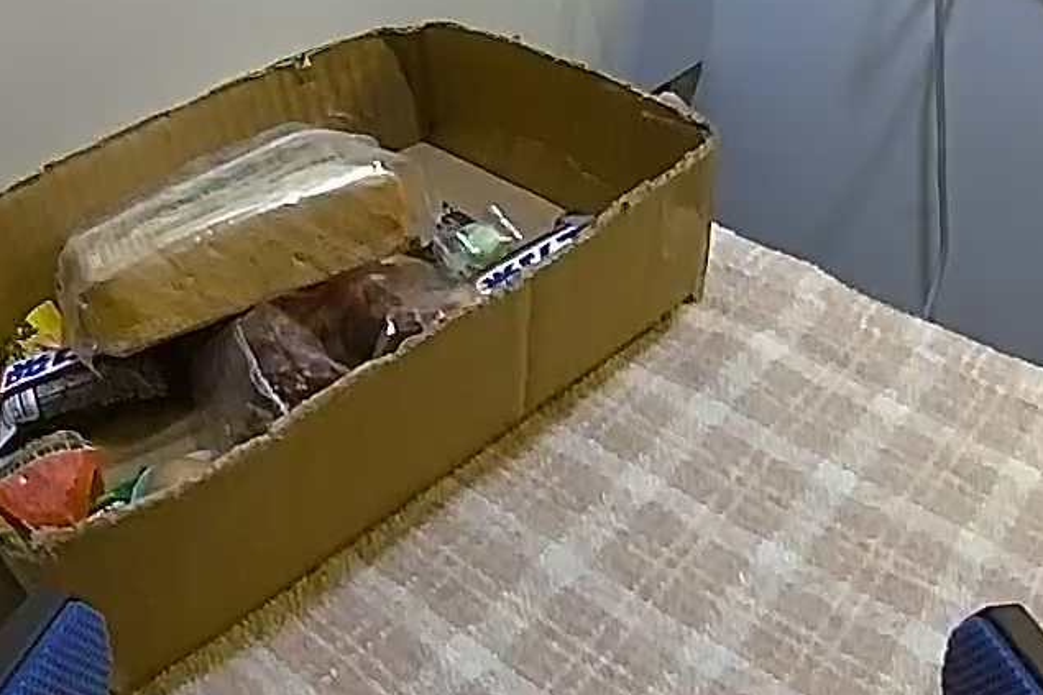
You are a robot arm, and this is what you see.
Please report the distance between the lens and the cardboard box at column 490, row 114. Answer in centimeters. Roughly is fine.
43 cm
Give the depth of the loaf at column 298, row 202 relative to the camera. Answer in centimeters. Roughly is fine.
31 cm
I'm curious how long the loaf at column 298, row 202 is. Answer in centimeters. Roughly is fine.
11 cm
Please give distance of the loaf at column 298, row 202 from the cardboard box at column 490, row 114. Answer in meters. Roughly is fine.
0.14 m
